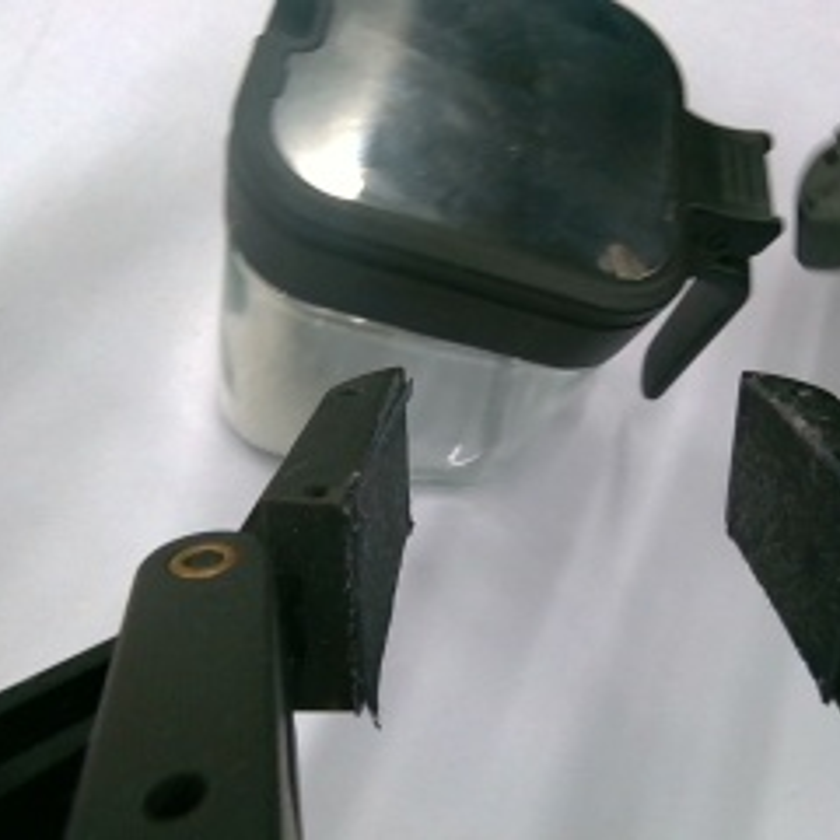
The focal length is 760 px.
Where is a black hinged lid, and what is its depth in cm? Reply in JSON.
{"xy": [488, 194], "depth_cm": 11.4}
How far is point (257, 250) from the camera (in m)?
0.114
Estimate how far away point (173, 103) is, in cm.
20.8
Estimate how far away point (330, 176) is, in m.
0.107
